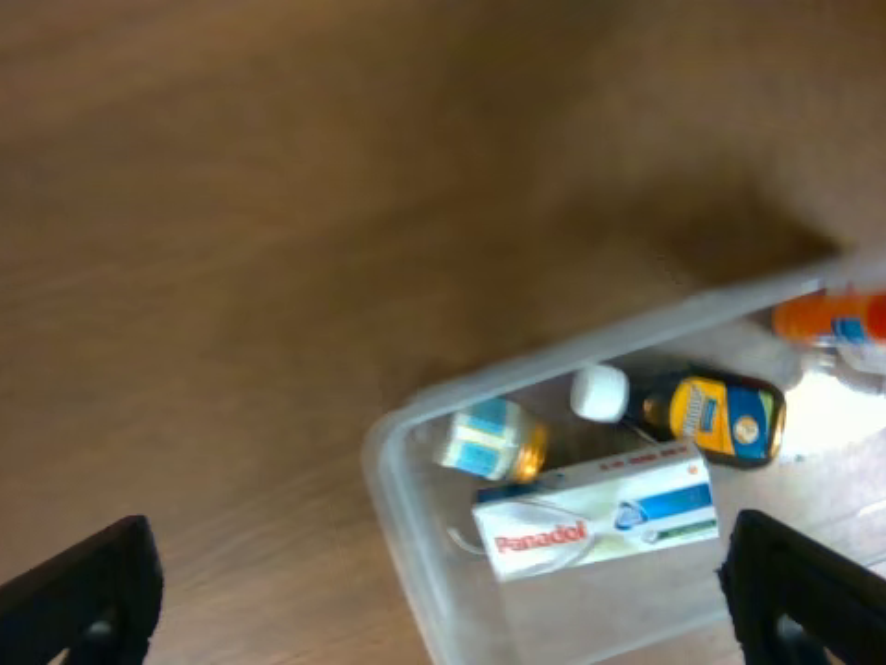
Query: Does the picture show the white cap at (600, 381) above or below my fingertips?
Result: Above.
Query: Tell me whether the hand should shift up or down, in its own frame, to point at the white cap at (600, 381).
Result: Down.
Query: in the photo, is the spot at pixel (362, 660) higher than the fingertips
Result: No.
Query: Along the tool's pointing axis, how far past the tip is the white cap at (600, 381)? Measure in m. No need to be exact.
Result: 0.21 m.
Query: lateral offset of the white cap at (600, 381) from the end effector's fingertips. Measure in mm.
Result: Right: 82 mm.
